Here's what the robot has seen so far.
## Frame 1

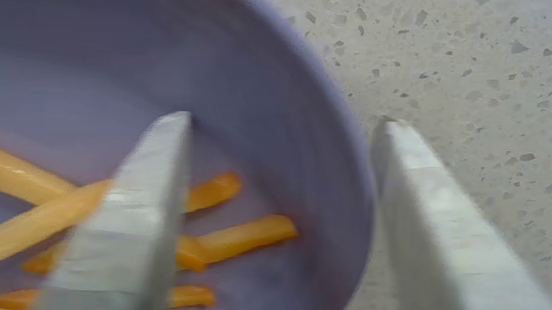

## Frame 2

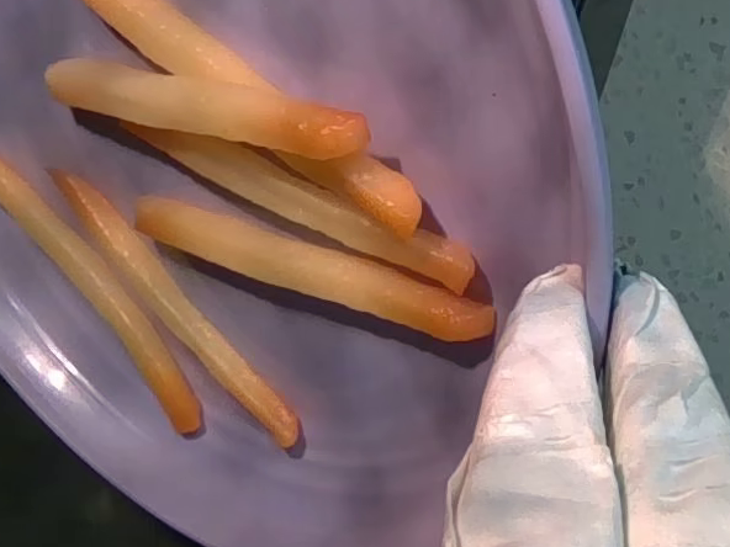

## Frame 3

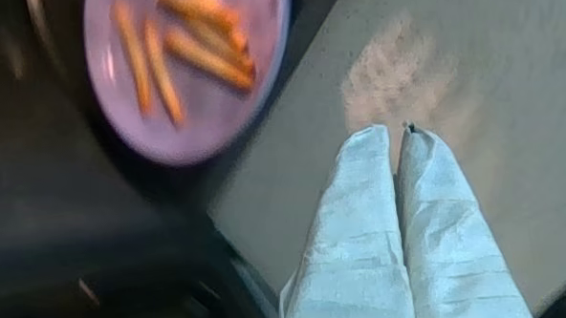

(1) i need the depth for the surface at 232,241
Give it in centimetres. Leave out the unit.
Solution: 51
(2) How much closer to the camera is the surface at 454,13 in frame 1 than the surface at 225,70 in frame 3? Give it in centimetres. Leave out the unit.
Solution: 31
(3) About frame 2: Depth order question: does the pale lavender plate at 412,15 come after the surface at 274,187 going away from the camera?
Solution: no
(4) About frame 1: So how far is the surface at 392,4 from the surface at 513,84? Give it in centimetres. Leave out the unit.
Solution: 5
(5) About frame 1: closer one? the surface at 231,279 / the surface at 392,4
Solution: surface at 392,4
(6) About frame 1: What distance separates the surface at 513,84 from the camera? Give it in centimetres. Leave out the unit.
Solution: 13
